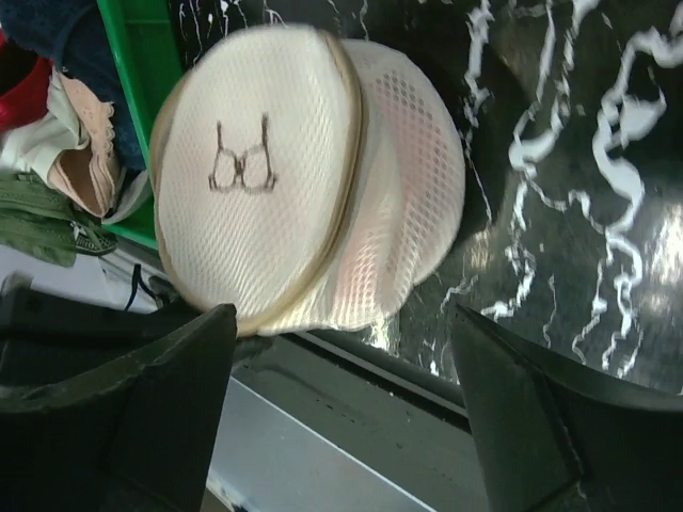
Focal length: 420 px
Which of the two, point (427, 421) or point (467, 19), is further from the camera? Reply in plain English.
Looking at point (427, 421) and point (467, 19), the one further back is point (427, 421).
Which one's further back, point (324, 398) or point (565, 283)? Reply in plain English.
Comparing point (324, 398) with point (565, 283), the object at greater depth is point (324, 398).
Does point (645, 373) fall at a range of less than 10 centimetres from the camera? Return a boolean.
false
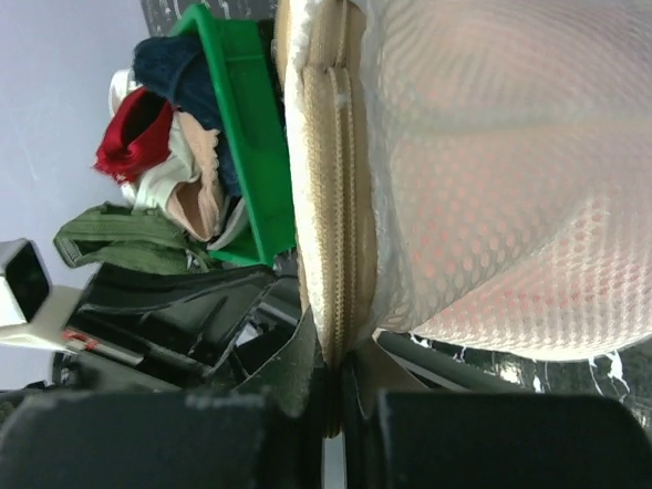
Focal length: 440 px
Which of the two, point (467, 238) or point (148, 378), is further from the camera? Reply in plain English.
Looking at point (467, 238) and point (148, 378), the one further back is point (148, 378).
Which one's further back, point (158, 339) or point (622, 239)? Reply in plain English.
Comparing point (158, 339) with point (622, 239), the object at greater depth is point (158, 339).
Does point (105, 111) fall at a range of less than 37 centimetres from the camera? Return a boolean.
false
